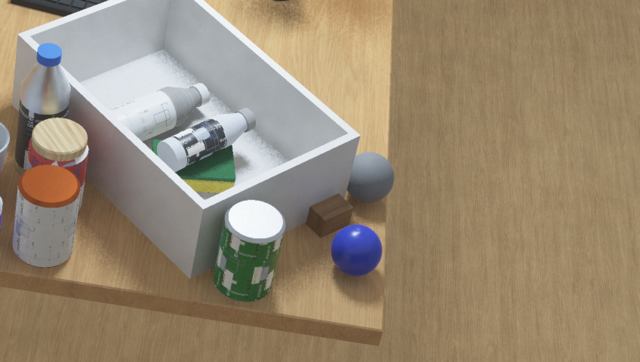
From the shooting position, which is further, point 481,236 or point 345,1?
point 481,236

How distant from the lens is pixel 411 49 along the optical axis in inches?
168.29

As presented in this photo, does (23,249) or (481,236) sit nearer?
(23,249)

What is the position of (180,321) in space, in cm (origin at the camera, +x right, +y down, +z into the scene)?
(-26.3, 26.5, 352.7)

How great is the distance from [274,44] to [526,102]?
1.60 metres

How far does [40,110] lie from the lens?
2.31 m

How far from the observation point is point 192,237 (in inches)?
89.55

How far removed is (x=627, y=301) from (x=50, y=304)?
3.802 feet

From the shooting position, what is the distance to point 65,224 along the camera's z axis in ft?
7.35

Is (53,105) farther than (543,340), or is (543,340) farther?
(543,340)

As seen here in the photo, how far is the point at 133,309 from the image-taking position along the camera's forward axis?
11.577 feet

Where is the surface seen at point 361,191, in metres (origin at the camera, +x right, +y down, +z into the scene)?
(0.054, 0.014, 2.435)

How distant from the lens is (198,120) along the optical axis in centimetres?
253.2

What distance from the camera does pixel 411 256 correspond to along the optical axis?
377.0 centimetres

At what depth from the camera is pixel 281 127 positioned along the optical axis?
8.161ft

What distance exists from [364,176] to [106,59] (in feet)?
1.32

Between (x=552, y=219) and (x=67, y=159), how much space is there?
72.20 inches

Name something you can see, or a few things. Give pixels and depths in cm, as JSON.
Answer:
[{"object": "bottle", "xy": [204, 139], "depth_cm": 240.1}]
